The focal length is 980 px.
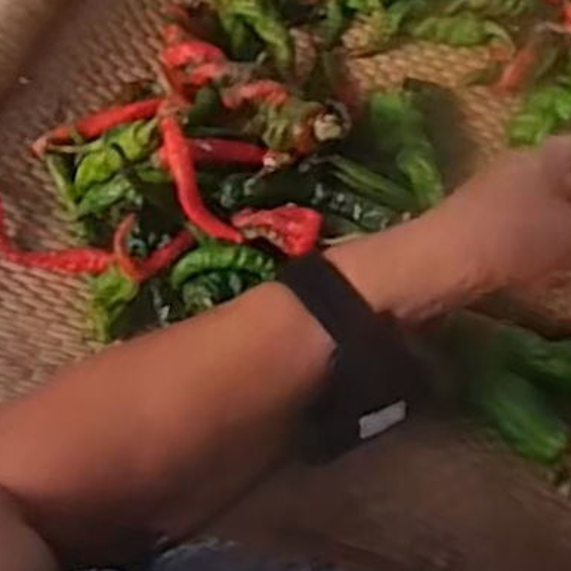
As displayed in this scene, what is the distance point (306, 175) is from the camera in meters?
0.57

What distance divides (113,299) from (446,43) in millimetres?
297

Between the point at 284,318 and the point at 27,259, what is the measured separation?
0.694 ft

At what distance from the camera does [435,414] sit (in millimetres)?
526

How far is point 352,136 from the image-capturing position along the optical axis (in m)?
0.63

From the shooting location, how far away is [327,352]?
421 mm

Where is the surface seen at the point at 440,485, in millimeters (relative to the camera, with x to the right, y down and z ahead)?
(78, 99, 522)

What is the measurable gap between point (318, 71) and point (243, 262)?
17.3 cm

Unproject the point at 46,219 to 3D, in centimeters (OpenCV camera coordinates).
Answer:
(-14.4, -4.0, 58.7)

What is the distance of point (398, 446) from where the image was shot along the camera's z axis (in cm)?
52.4

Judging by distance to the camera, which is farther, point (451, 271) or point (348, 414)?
point (348, 414)

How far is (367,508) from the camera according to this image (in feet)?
1.71

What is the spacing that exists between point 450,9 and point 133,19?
21.4 cm

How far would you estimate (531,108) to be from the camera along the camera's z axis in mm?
628

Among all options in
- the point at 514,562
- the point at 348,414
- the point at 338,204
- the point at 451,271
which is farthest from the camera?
the point at 338,204

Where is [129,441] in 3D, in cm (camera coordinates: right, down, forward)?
(-6.0, 5.9, 38.8)

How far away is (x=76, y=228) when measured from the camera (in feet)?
1.92

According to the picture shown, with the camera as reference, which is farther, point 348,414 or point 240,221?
point 240,221

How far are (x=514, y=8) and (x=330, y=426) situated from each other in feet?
1.11

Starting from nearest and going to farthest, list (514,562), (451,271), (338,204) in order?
1. (451,271)
2. (514,562)
3. (338,204)

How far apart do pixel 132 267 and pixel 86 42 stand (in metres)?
0.17

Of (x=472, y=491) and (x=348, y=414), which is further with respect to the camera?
(x=472, y=491)

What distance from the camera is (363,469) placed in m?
0.52
